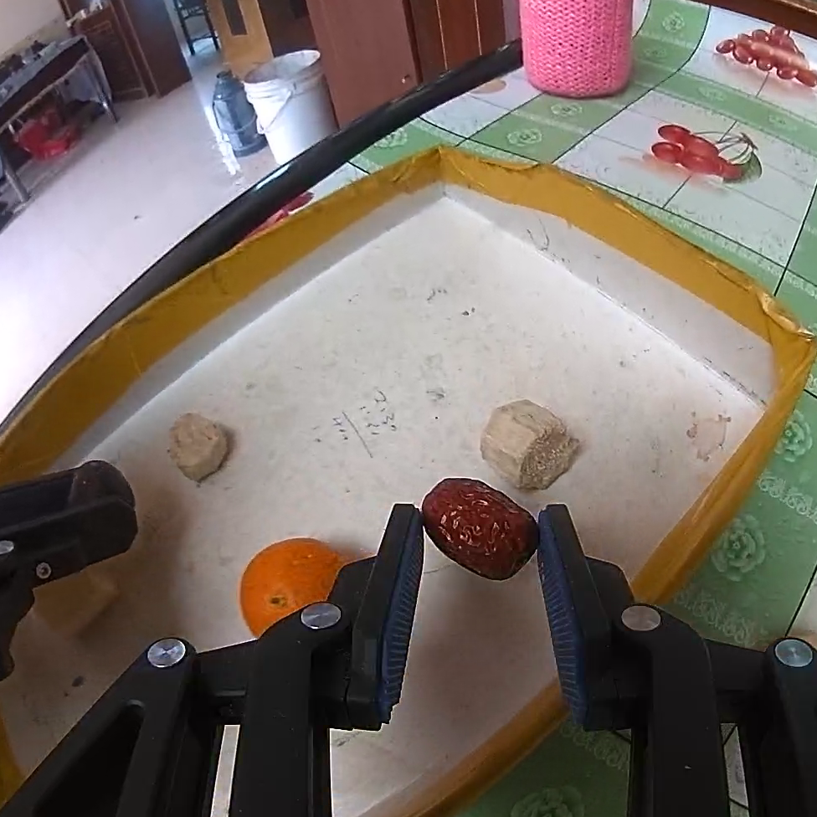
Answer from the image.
<question>To stop the small orange fruit seen at <293, 573> from being pushed sideways into the wrinkled red date seen at <475, 524>, which side of the small orange fruit seen at <293, 573> should a stopper go on, right or left, as the camera sees it?</question>
<answer>right</answer>
<question>To find the small orange fruit seen at <293, 573> in the image after spotting the wrinkled red date seen at <475, 524>, should I look left or right?</question>
<answer>left</answer>
